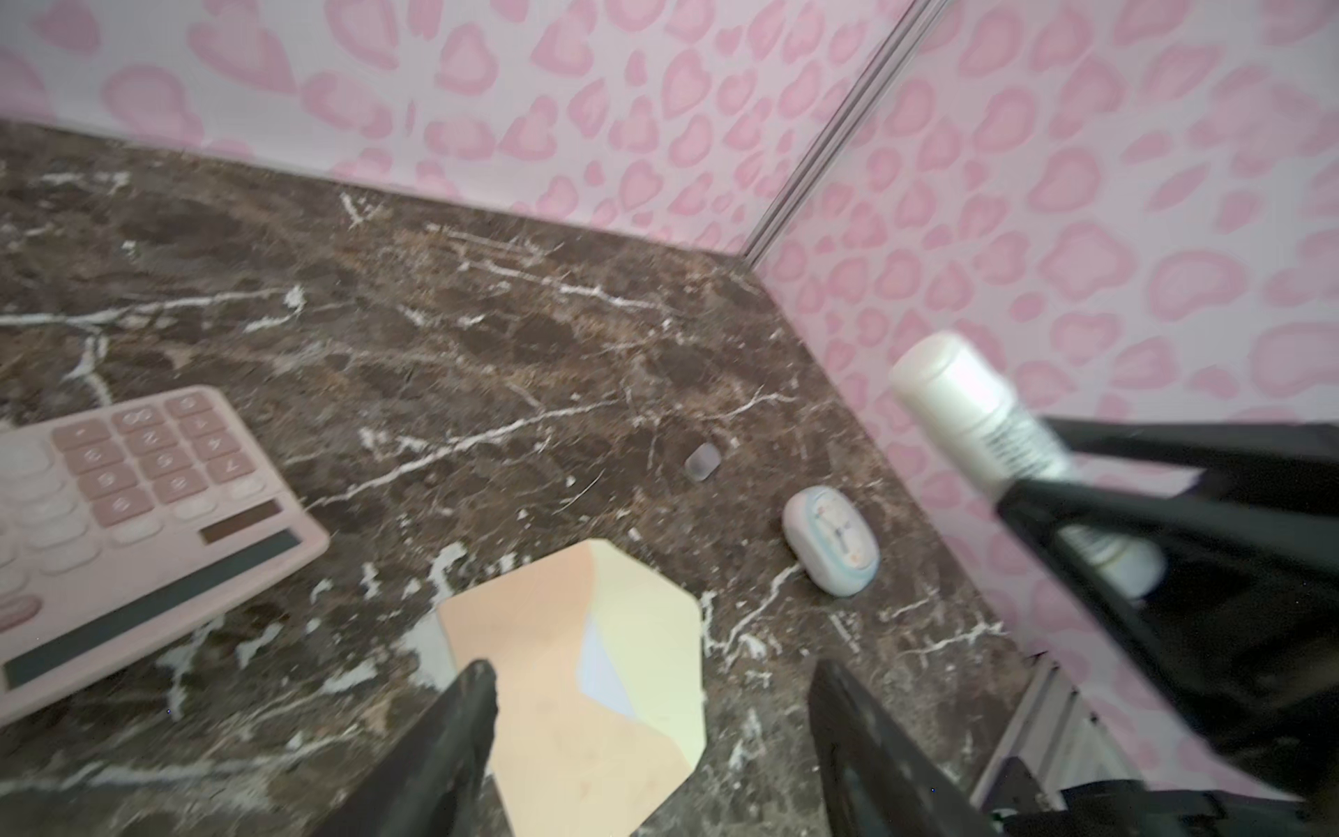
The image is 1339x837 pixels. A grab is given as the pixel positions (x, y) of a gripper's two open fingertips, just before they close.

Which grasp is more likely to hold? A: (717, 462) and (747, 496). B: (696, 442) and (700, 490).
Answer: B

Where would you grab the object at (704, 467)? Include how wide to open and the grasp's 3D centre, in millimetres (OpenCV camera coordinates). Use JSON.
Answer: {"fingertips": [[683, 448], [714, 483]], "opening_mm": 45, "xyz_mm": [47, 46, 473]}

